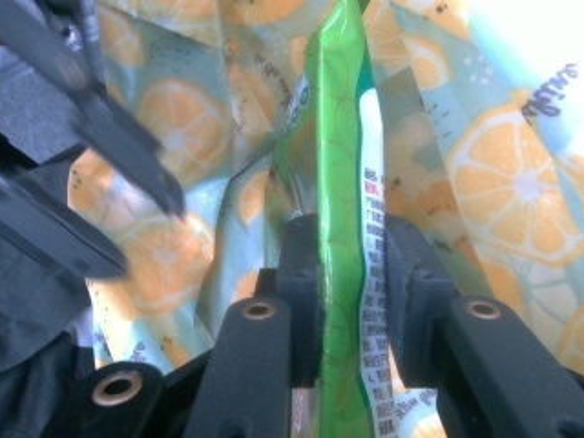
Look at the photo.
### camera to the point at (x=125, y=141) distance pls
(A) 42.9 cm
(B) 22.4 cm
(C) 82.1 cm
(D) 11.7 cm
D

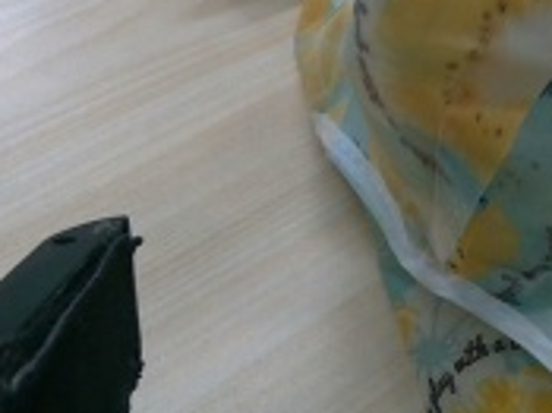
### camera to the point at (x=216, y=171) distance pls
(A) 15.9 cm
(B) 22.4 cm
B

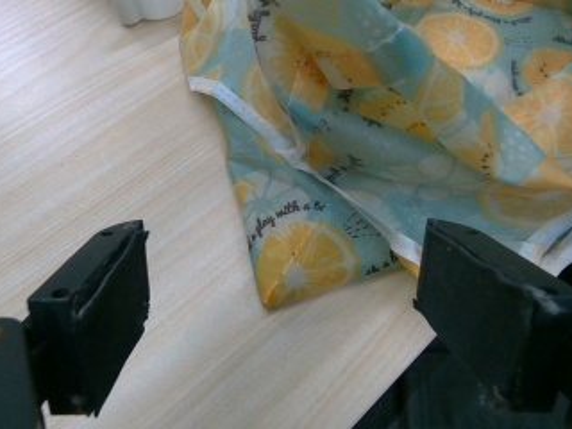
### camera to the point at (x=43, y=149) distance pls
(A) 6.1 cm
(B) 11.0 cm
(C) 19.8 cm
C

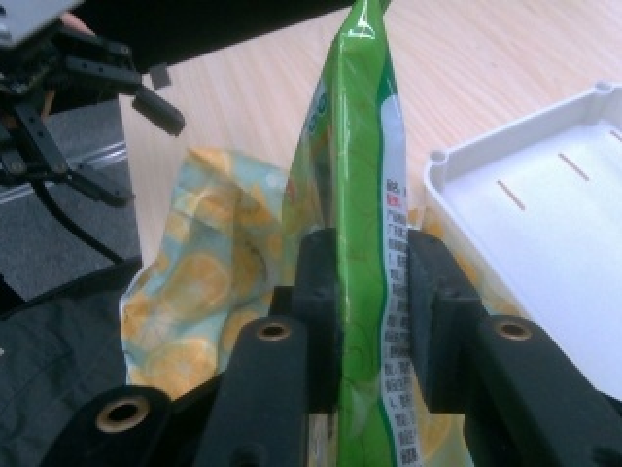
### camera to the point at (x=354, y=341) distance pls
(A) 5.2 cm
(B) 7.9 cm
B

